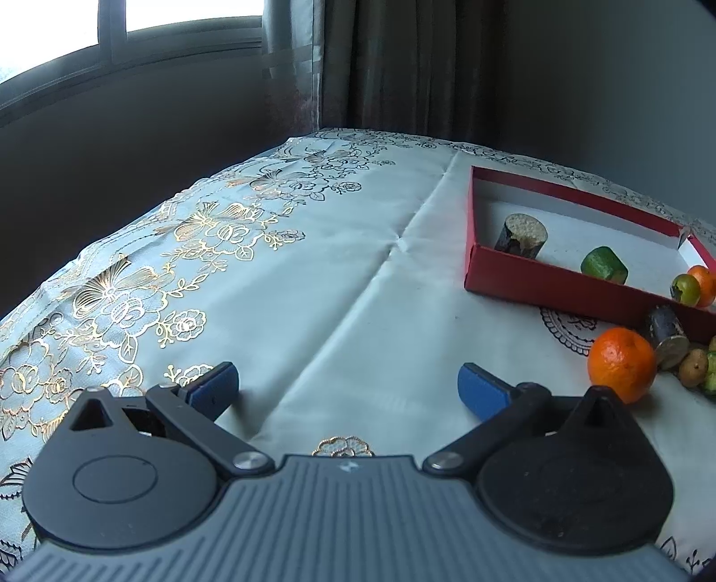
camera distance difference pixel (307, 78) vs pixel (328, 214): 310 mm
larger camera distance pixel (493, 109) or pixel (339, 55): Pixel (493, 109)
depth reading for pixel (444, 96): 832 mm
